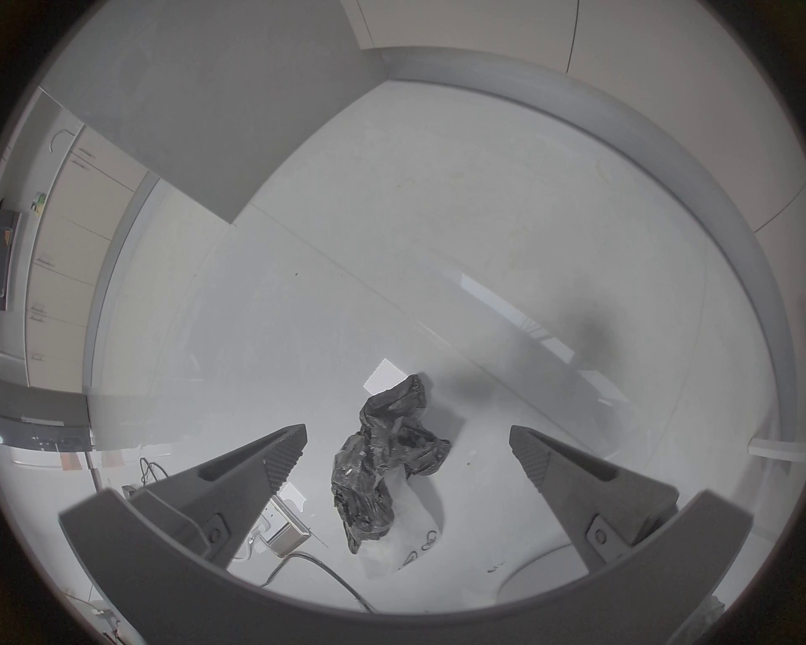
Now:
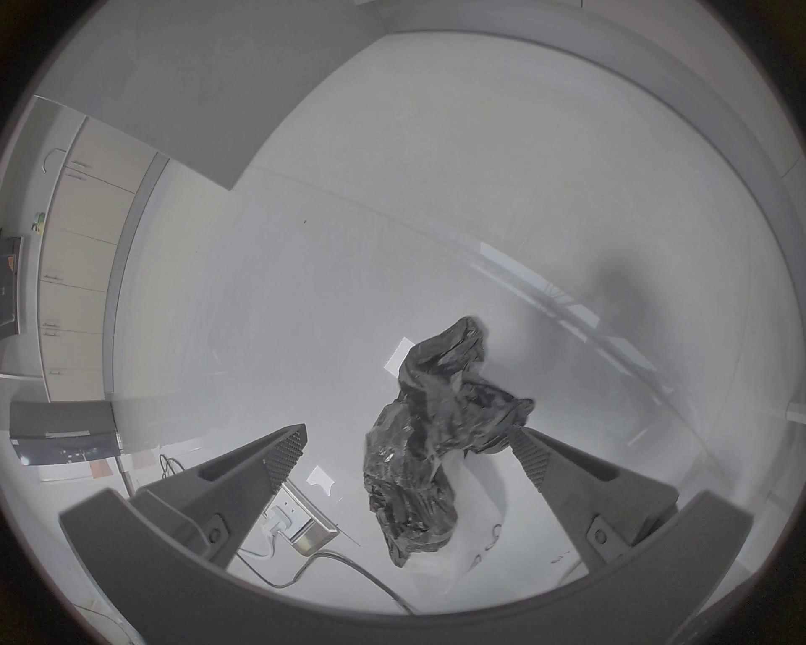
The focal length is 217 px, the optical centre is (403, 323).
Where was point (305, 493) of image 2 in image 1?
[283, 501]
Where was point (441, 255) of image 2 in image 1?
[401, 322]
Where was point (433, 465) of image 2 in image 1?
[376, 479]
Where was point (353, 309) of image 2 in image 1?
[331, 357]
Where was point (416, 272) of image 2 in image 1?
[381, 333]
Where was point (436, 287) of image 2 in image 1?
[395, 346]
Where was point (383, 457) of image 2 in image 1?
[344, 471]
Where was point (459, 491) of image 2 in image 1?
[397, 499]
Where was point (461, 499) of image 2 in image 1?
[398, 505]
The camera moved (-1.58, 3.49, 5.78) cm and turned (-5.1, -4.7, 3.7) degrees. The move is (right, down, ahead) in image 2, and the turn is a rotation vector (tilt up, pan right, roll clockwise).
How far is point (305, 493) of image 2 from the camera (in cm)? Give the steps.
Match in image 1: (283, 501)
Lens distortion: too large to triangulate
Depth ≈ 20.2 cm
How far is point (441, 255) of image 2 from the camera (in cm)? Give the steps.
Match in image 1: (401, 322)
Lens distortion: small
Corrected for the turn = (401, 322) rotated by (5.1, 4.7, -3.7) degrees = (418, 302)
Parallax in y = 302 − 255 = 47 px
Pixels from centre = 302 − 323 = -21 px
Depth = (focal length × move down − pixels from centre × move ahead) / parallax = (217 × 3.49 − (-21) × 5.78) / 47 = (757.33 − (-121.38)) / 47 = 878.71 / 47 = 18.7 cm
